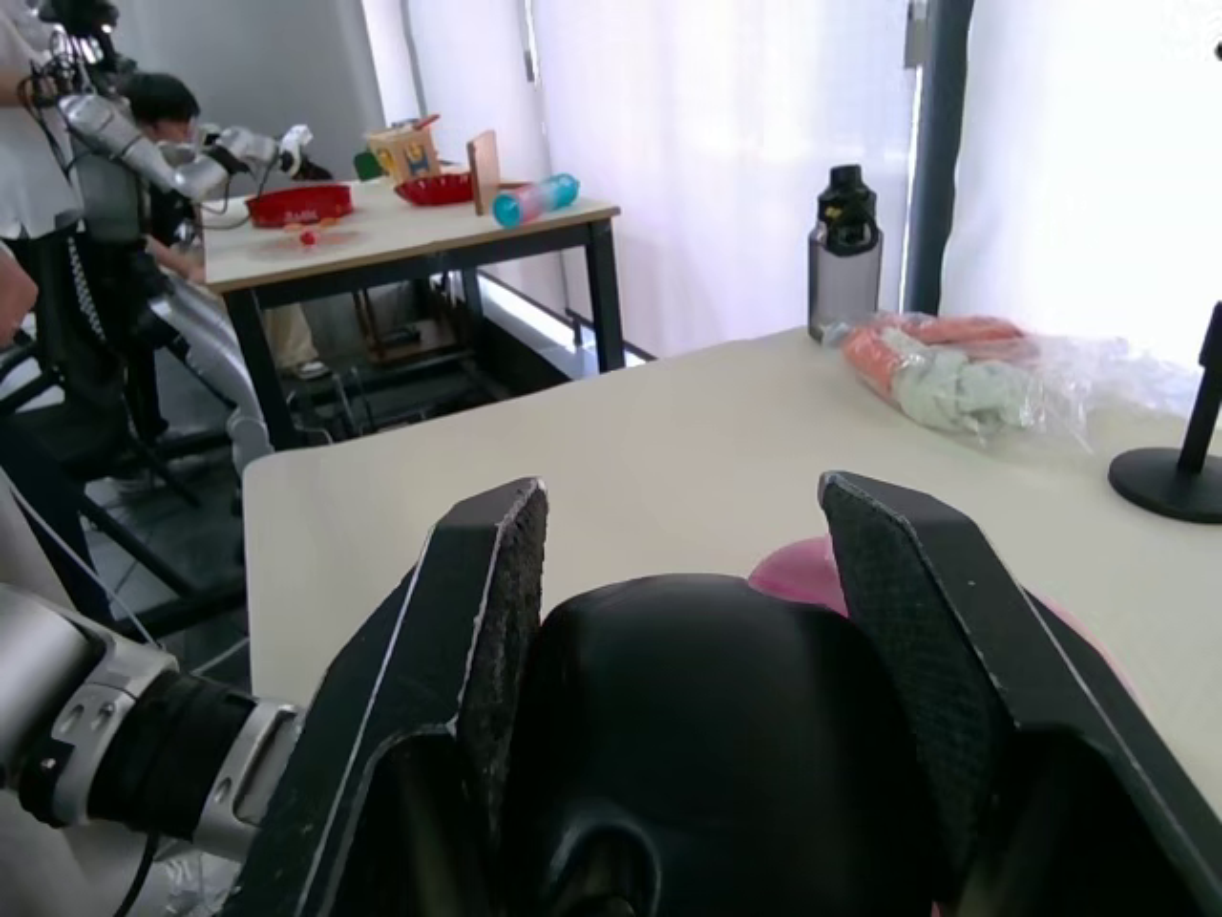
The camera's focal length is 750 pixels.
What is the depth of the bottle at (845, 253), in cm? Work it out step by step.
True size ≈ 18.5 cm
Opposite edges: (845, 165), (845, 321)
Apparent size = 321 - 165 = 156 px
Depth = focal length × true size / apparent size = 750 × 18.5 / 156 = 88.9 cm
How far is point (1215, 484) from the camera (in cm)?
58.3
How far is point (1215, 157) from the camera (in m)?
0.74
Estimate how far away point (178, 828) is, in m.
0.31
